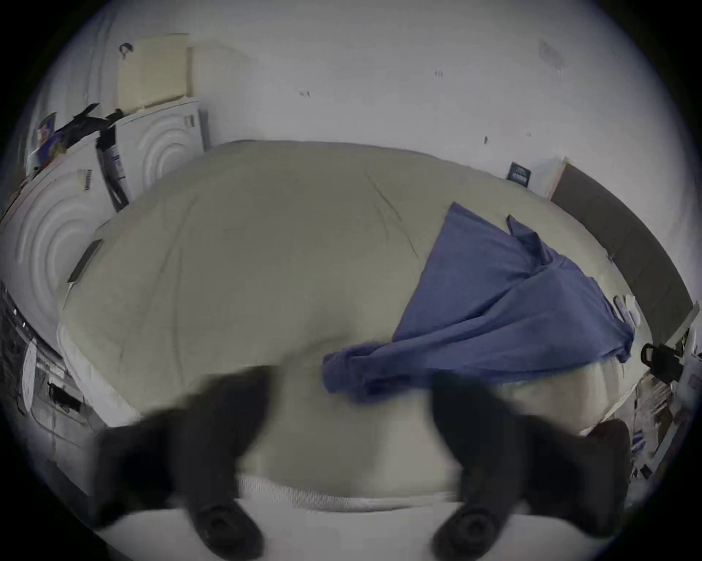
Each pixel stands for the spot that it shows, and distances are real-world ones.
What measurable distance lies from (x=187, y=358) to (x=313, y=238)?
8.78 inches

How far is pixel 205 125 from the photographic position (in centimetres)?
80.7

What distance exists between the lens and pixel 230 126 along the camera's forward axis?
840 mm

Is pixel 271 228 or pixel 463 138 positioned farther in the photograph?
pixel 463 138

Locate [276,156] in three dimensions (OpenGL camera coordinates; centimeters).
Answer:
(-26.3, 43.8, -61.0)

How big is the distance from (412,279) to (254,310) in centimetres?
18.9

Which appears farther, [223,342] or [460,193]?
[460,193]

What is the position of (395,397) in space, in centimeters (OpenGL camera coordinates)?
(3.6, -9.6, -15.3)

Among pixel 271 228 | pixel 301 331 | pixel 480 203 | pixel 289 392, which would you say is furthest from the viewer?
pixel 480 203

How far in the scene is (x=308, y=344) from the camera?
186mm

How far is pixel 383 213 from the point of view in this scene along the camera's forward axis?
1.173 ft

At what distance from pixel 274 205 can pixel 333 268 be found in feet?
0.660

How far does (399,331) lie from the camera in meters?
0.203

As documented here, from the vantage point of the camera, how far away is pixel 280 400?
151 millimetres

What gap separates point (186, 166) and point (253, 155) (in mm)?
318

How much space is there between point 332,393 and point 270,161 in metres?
0.673

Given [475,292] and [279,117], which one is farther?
[279,117]

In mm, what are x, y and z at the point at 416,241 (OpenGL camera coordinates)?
(102, 63, -309)

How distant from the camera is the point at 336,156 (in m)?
0.635

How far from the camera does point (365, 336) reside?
197 millimetres

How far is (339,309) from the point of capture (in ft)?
0.706

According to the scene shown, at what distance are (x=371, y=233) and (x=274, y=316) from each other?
0.189 meters

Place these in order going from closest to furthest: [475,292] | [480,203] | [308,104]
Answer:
[475,292], [480,203], [308,104]
